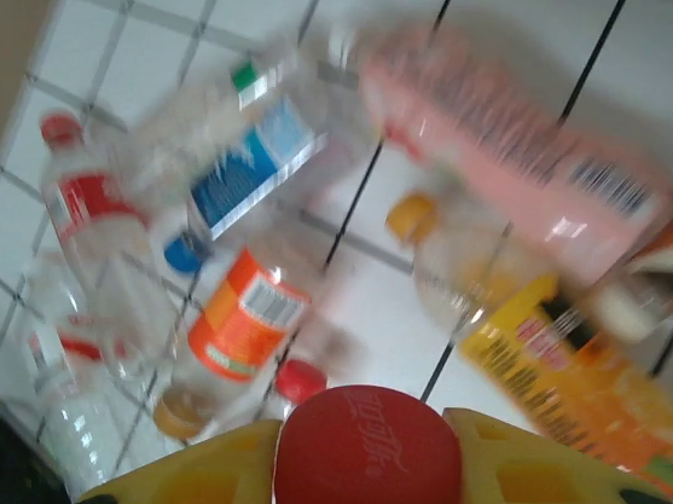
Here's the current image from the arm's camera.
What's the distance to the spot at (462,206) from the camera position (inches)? Around 11.6 in
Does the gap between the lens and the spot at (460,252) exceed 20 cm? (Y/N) Y
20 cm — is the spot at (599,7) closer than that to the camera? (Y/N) N
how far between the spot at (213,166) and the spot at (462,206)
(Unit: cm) Around 16.2 cm
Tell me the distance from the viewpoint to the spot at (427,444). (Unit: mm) Around 74 mm
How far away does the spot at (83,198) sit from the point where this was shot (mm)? Around 364 mm
